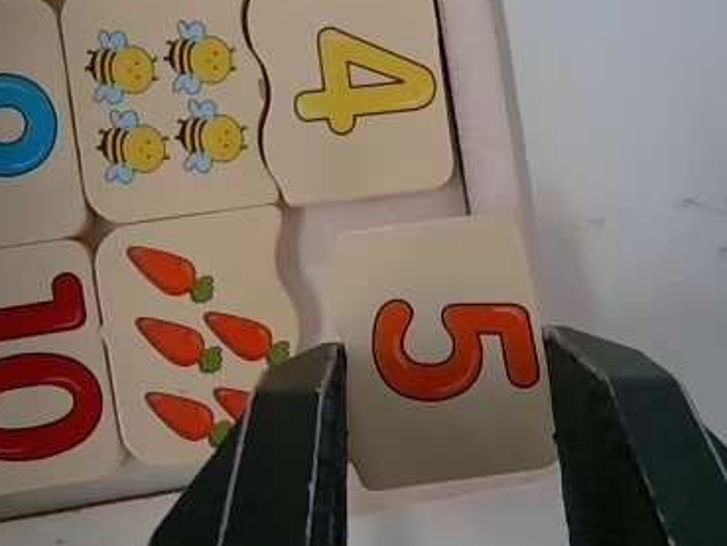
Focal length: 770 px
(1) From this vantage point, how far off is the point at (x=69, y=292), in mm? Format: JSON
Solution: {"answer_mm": 114}
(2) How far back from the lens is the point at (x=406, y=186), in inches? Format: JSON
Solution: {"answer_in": 4.7}
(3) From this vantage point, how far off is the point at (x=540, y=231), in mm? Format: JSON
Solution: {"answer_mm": 122}
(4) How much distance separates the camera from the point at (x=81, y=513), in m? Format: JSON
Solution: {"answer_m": 0.115}
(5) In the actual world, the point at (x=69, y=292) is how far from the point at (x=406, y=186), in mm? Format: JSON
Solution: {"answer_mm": 53}
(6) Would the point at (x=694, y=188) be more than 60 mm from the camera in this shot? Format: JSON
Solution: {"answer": true}
